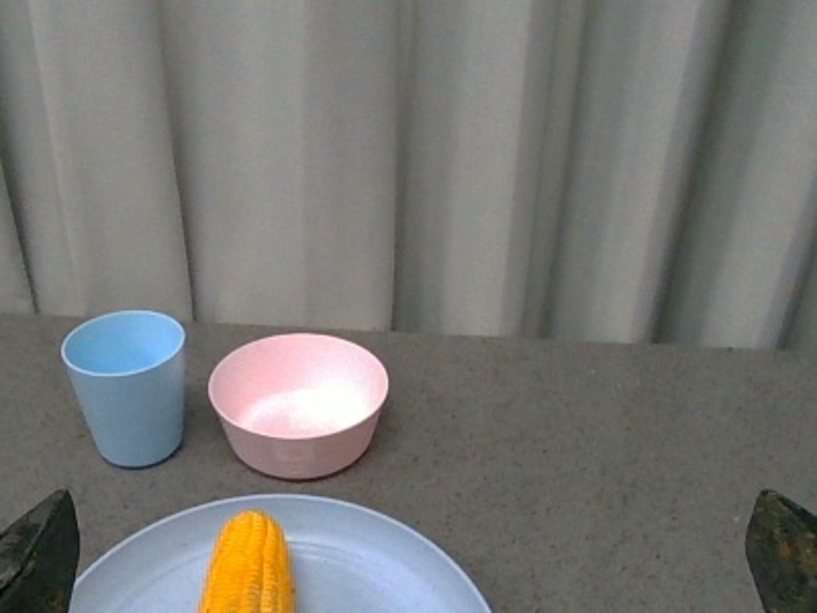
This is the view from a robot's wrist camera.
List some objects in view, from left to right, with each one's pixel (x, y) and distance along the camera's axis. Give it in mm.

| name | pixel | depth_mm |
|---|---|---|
| blue cup | [127, 370] | 553 |
| pink bowl | [299, 405] | 586 |

